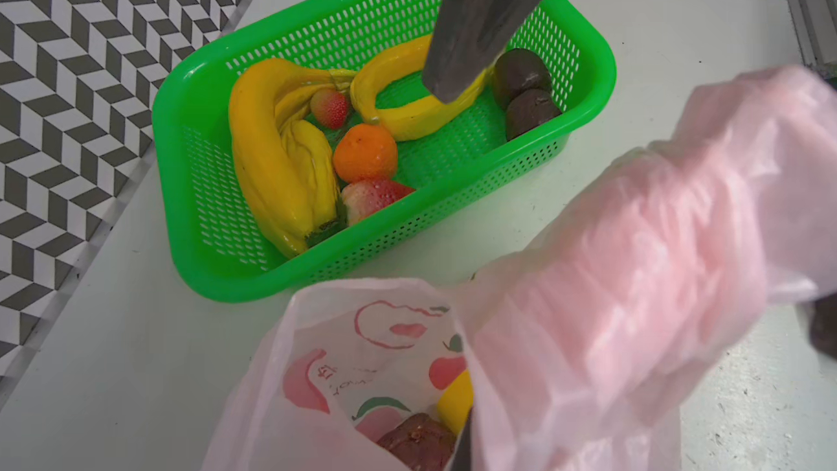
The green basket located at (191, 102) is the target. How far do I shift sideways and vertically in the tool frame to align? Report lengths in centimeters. Left 26.8 centimeters and down 3.5 centimeters.
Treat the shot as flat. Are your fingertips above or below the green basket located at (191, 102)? Below.
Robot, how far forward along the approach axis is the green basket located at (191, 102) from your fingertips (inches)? ~13.1 inches.
